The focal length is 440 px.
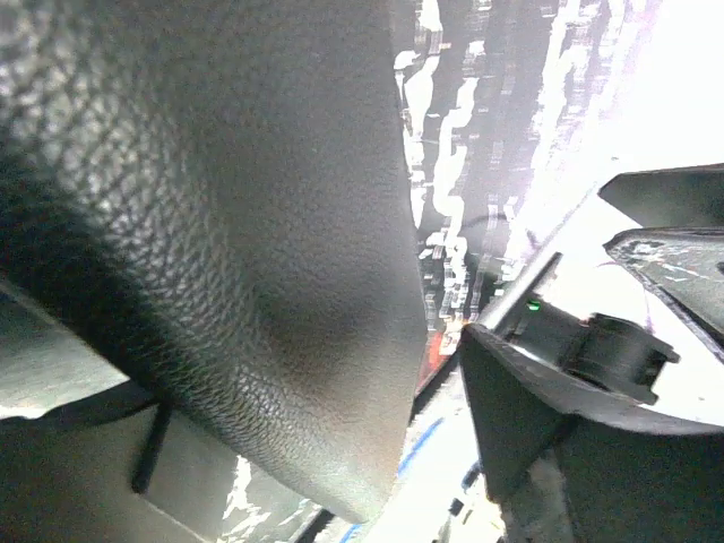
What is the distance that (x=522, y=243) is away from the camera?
42.0 cm

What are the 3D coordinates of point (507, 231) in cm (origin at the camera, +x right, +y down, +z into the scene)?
(12.1, -3.7, 37.1)

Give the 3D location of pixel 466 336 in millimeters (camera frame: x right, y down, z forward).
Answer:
(34, 20, 144)

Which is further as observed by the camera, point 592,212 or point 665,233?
point 592,212

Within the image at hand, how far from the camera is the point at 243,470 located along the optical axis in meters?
0.216

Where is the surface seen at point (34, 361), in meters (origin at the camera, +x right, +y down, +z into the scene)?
(-0.086, 0.022, 0.113)

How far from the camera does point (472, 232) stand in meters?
0.310

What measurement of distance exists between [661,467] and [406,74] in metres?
0.166

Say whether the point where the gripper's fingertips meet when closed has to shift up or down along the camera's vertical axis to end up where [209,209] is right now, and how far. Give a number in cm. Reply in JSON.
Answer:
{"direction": "up", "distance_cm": 3.2}

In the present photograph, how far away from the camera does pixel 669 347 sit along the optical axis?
42.5 centimetres

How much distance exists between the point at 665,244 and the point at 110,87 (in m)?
0.172

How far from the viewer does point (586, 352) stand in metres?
0.451

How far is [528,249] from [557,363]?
128 mm

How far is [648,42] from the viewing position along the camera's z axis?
1.499 ft

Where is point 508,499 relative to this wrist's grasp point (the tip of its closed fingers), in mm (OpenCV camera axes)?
(35, 32, -49)

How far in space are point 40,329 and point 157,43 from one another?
82mm

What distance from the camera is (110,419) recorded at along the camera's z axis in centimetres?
6.7

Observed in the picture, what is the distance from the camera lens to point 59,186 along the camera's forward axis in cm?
6.3

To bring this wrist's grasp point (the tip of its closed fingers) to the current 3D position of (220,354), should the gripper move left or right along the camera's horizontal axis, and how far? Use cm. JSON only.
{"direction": "left", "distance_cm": 2.8}

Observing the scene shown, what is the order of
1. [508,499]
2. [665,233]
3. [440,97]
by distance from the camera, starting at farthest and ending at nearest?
1. [440,97]
2. [665,233]
3. [508,499]

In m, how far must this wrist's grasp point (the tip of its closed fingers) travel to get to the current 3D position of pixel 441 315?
0.198

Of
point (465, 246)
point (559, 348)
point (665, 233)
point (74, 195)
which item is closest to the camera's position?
point (74, 195)

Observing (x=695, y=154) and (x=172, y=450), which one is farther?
(x=695, y=154)

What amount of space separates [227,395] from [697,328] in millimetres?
169

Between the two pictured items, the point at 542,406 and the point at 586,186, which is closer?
the point at 542,406

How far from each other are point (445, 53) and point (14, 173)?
0.585 ft

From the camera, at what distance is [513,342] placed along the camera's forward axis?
19.50 inches
